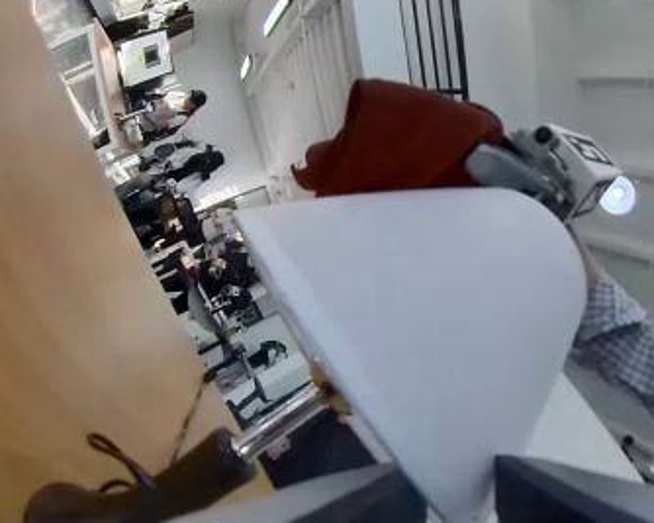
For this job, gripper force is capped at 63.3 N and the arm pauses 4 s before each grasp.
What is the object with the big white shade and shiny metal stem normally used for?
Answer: giving light
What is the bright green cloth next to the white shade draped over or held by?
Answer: The cloth is reddish-brown, not green.
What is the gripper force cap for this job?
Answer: 63.3 N
Of the short metal stem at (273,422) and point (322,118), which lies nearer to the camera?
Answer: The short metal stem at (273,422).
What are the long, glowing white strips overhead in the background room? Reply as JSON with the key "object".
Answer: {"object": "ceiling lights"}
